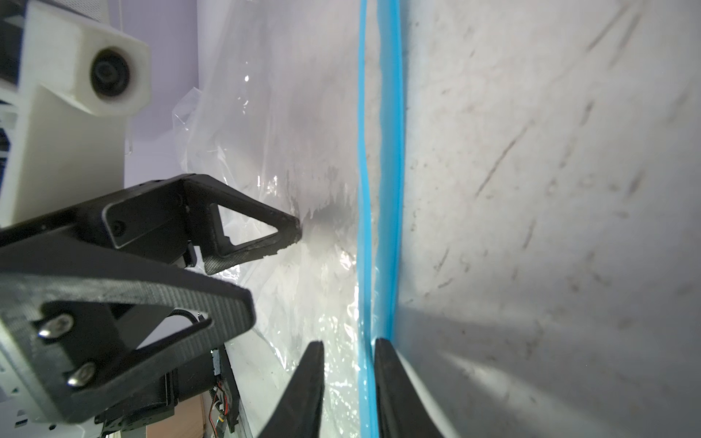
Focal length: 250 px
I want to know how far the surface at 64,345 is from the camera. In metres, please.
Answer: 0.086 m.
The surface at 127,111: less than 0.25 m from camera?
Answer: Yes.
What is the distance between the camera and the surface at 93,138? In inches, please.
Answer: 4.6 in.
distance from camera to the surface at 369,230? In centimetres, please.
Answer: 11.1 cm.
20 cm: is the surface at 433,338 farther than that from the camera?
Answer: No.
